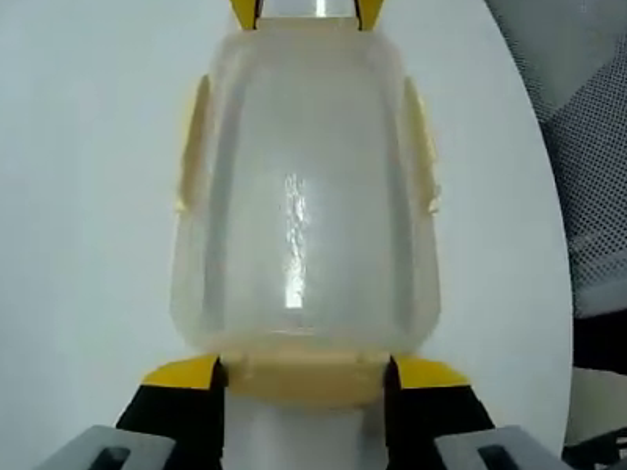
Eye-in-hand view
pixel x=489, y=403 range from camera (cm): 15.2
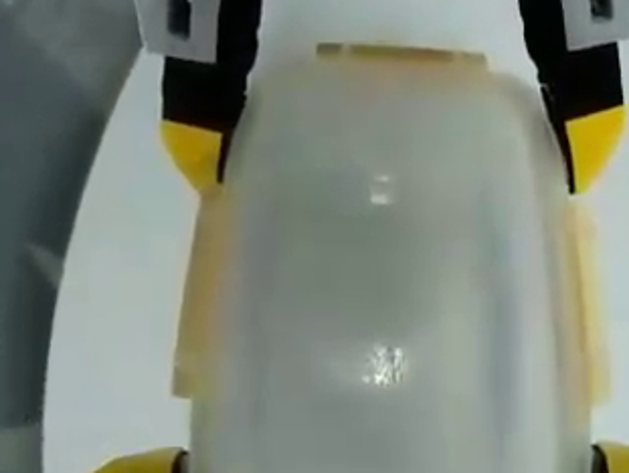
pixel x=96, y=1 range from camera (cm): 25.4
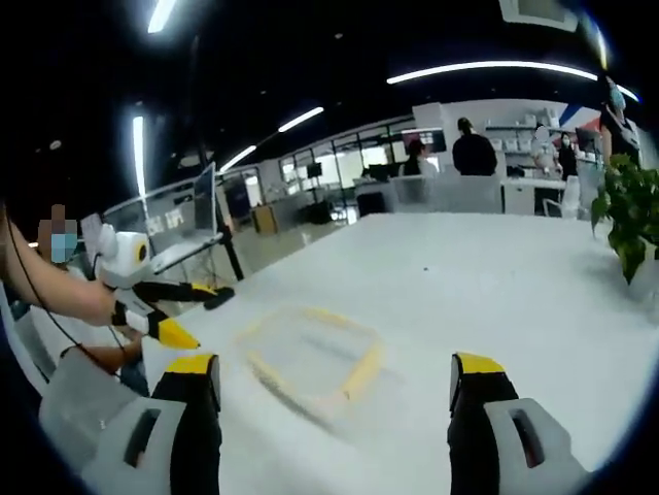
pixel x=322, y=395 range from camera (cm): 23.1
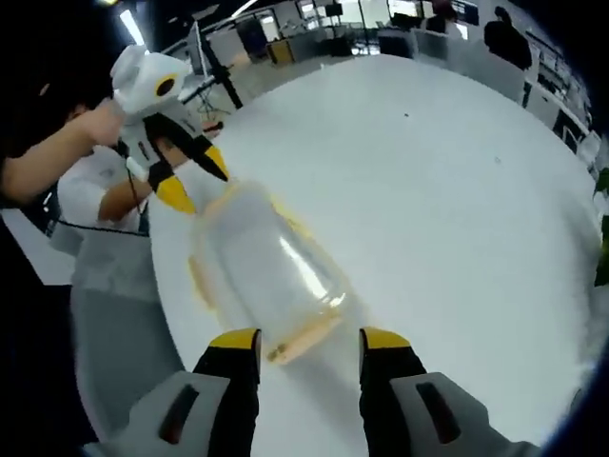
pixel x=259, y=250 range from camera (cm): 26.3
